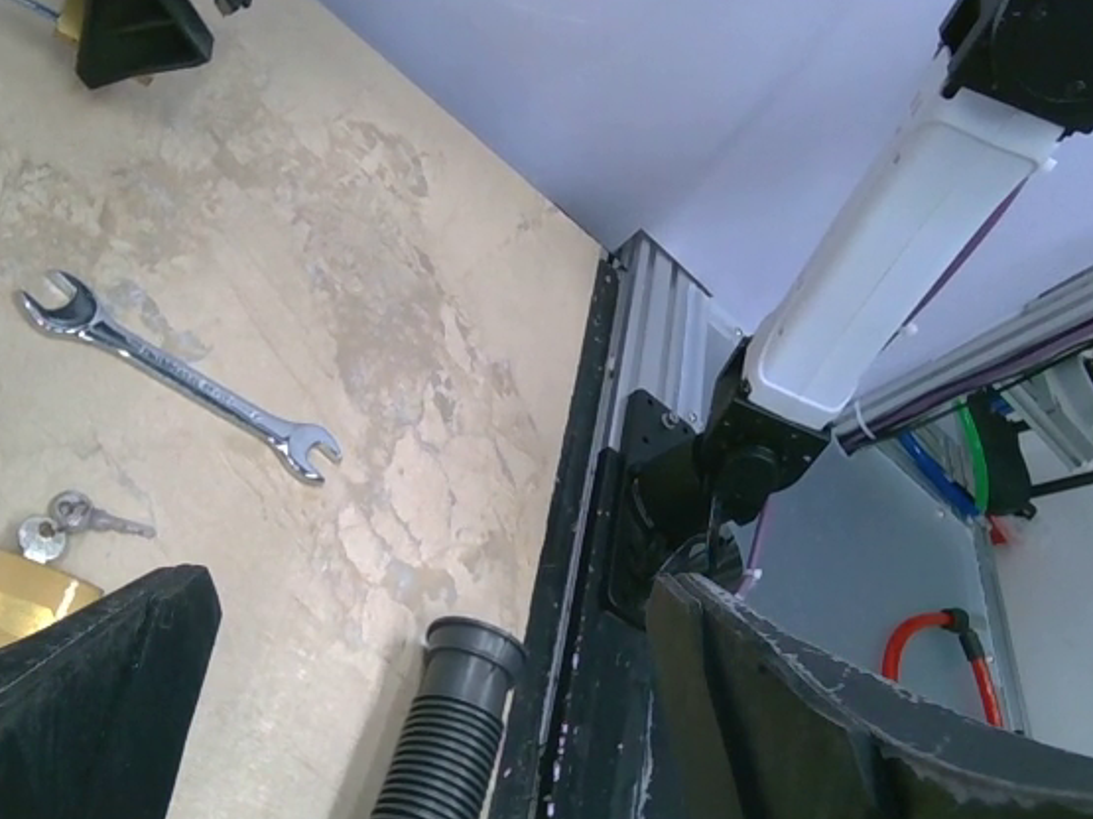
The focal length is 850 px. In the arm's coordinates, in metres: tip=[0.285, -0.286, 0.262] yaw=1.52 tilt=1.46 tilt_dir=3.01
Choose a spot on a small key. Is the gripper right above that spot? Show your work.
Small key: at (75, 520)
Where the gripper would land: (73, 816)
Gap right in the picture ≈ -0.030 m
Gap up in the picture ≈ 0.115 m
Picture right, in the arm's axes = (cos(yaw), sin(yaw)) = (cos(1.52), sin(1.52)) = (0.051, 0.999)
Picture up, in the arm's axes = (-sin(yaw), cos(yaw)) = (-0.999, 0.051)
Move = gap right × picture right + gap up × picture up = -0.030 × (0.051, 0.999) + 0.115 × (-0.999, 0.051) = (-0.116, -0.024) m
Target = tip + move = (0.285, -0.286) + (-0.116, -0.024) = (0.169, -0.310) m
Length of the move = √((-0.116)² + (-0.024)²) = 0.118 m
Lined up (within 0.02 m)? 0.118 ≥ 0.02, so no
